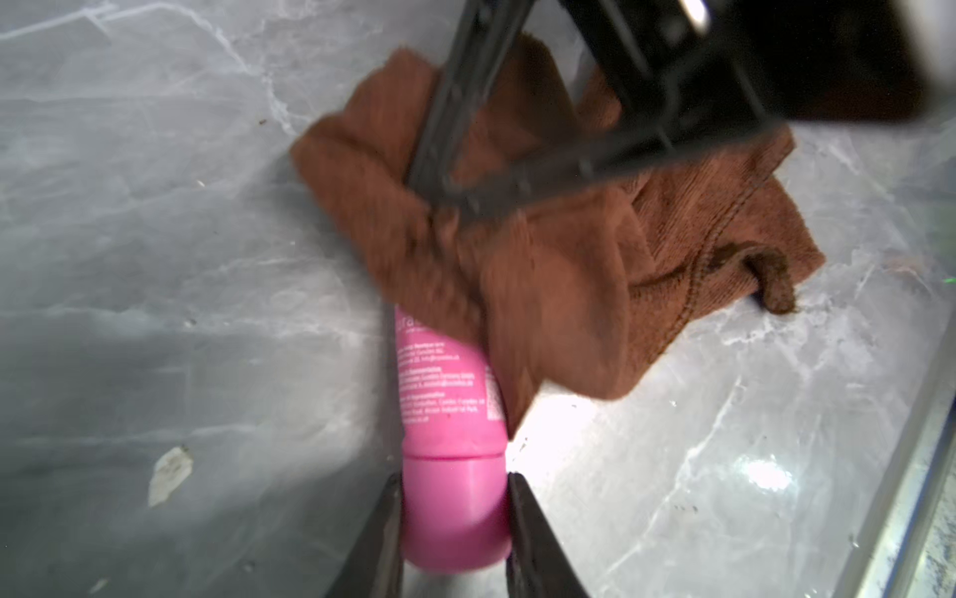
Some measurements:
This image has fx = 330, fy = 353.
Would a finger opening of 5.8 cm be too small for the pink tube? No
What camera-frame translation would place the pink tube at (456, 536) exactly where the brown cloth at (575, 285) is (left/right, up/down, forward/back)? Right by 3.9 cm, up by 5.9 cm, forward by 3.0 cm
